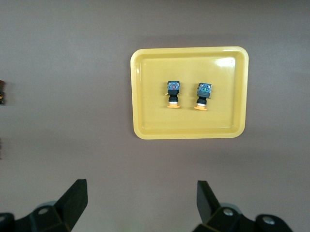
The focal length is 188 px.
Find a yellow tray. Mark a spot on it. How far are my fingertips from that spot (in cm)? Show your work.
Where the fingertips would meet: pixel (143, 184), depth ≈ 16.4 cm
Yellow tray: pixel (155, 116), depth ≈ 58.5 cm
Ahead = object depth − fingertip depth = 58.5 − 16.4 = 42.1 cm
Right of the fingertips ≈ 0.8 cm
Down from the fingertips ≈ -6.1 cm
Total distance = √(ahead² + right² + down²) = √(42.1² + 0.8² + (-6.1)²) = 42.5 cm
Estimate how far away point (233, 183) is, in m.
0.610
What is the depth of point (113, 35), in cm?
54.4
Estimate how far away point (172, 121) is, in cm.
58.5
